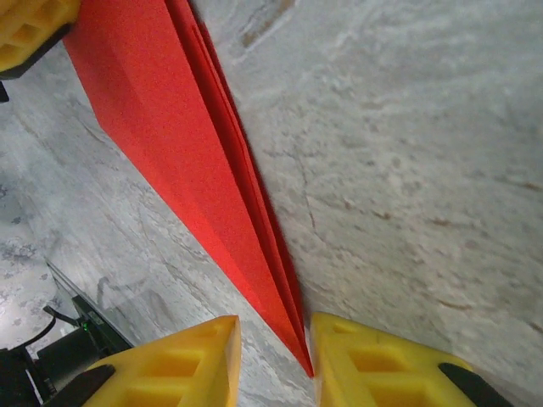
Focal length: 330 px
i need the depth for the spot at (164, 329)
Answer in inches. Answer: 8.3in.
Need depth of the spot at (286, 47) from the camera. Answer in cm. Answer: 6.6cm.
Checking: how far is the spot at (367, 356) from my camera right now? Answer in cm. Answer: 7.2cm.
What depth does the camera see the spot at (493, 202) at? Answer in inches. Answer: 2.0in.
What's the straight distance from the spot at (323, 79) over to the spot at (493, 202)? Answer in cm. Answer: 3.6cm.
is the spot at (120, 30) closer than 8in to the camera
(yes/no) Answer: Yes.
